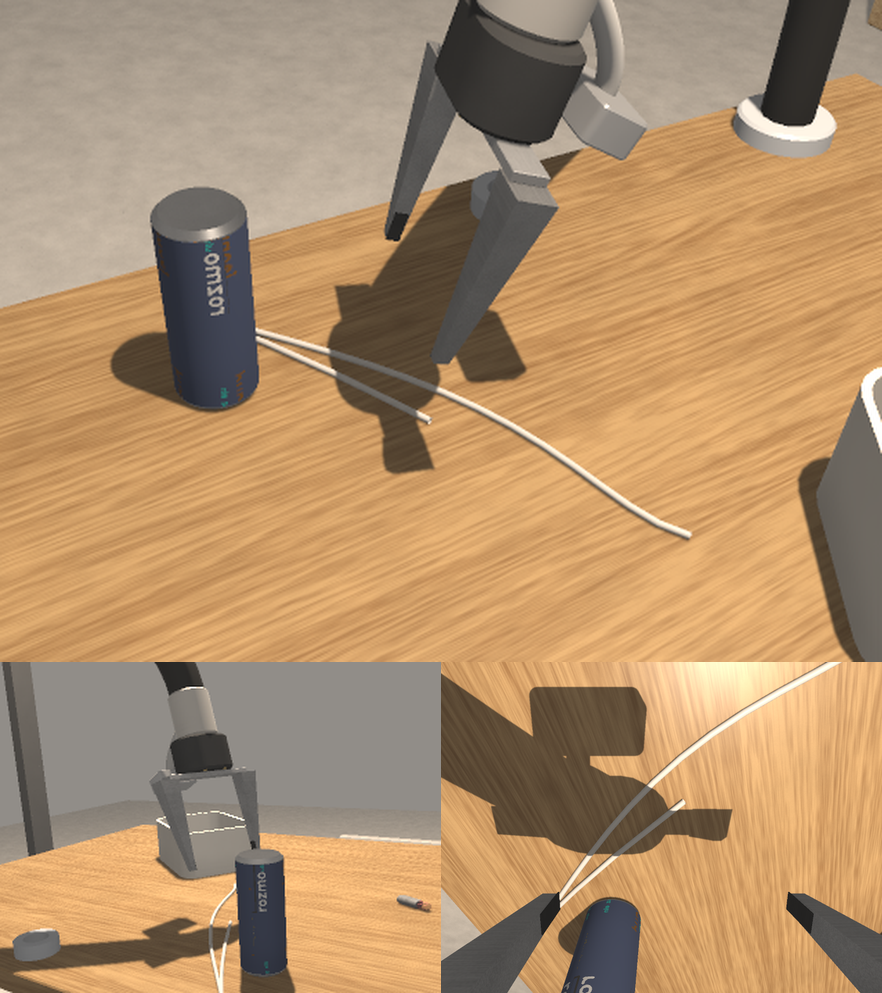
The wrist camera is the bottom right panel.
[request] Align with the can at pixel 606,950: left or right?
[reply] left
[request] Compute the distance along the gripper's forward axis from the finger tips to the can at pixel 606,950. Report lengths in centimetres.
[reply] 6.1 centimetres
